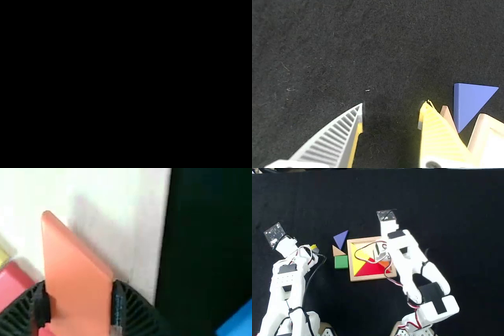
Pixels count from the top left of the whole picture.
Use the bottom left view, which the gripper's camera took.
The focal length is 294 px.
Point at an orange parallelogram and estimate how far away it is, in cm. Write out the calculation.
Pixel: (79, 290)
Endpoints: (49, 295), (111, 292)
Span in the image = sqrt((111 - 49)**2 + (295 - 292)**2) = 62 px
Real span ~ 2.7 cm
Distance from the camera = focal length * real span / span in the image = 294 * 2.7 / 62 = 12.8 cm
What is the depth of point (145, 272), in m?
0.131
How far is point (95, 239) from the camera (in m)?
0.132
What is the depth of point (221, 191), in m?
0.118
